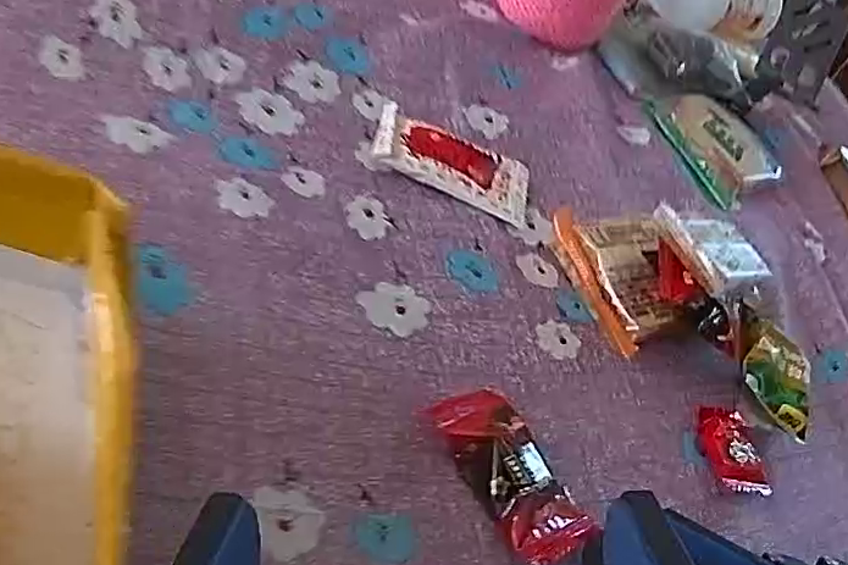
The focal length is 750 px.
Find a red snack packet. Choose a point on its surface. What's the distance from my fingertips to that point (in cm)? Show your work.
Where the fingertips would meet: pixel (428, 507), depth ≈ 13.1 cm
Red snack packet: pixel (491, 446), depth ≈ 23.0 cm
Forward = object depth − fingertip depth = 23.0 − 13.1 = 9.9 cm
Right of the fingertips ≈ 1.9 cm
Down from the fingertips ≈ 0.7 cm
Distance = √(forward² + right² + down²) = √(9.9² + 1.9² + 0.7²) = 10.1 cm
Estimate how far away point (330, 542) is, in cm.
20.1
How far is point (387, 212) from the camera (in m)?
0.286
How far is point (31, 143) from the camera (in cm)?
23.1
